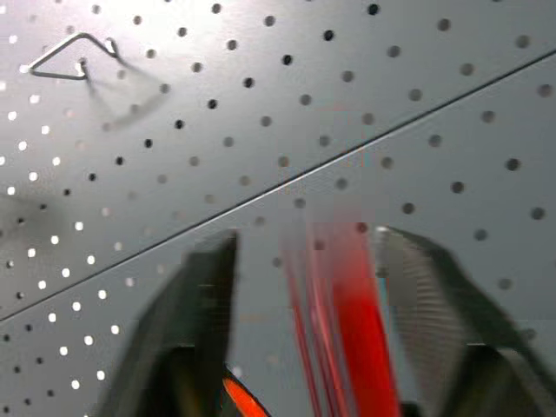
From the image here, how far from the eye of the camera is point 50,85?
0.924ft

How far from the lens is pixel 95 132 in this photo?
0.886ft

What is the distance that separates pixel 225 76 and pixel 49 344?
27.0 centimetres

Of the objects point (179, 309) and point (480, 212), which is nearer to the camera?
point (179, 309)

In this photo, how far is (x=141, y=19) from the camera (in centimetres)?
25.2

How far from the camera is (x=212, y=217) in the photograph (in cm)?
24.1

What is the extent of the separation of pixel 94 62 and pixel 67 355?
0.798 ft

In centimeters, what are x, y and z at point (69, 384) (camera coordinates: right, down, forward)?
(-17.8, 14.9, 28.7)

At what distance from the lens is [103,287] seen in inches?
10.70

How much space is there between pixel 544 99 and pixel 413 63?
0.069 meters

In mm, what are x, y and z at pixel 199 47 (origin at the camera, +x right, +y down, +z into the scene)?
(-55, -114, 239)

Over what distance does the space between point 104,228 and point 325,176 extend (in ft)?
0.589

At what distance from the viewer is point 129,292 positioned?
0.264 metres

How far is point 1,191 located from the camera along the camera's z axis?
0.992 ft

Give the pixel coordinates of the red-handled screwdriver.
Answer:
(357, 335)

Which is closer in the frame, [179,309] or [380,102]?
[179,309]

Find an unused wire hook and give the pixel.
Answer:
[74, 56]

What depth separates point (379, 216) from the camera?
206 millimetres

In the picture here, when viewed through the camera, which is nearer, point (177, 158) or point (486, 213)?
point (486, 213)
